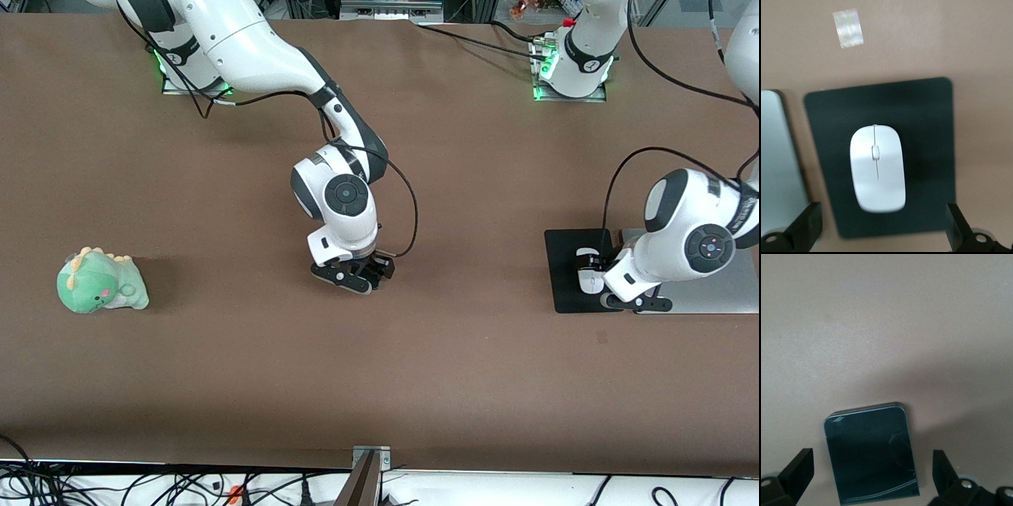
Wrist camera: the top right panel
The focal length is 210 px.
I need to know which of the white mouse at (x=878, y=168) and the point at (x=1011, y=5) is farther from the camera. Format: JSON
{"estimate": "white mouse at (x=878, y=168)"}
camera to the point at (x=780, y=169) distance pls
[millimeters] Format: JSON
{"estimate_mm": 254}
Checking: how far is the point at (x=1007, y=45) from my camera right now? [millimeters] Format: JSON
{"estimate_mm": 207}
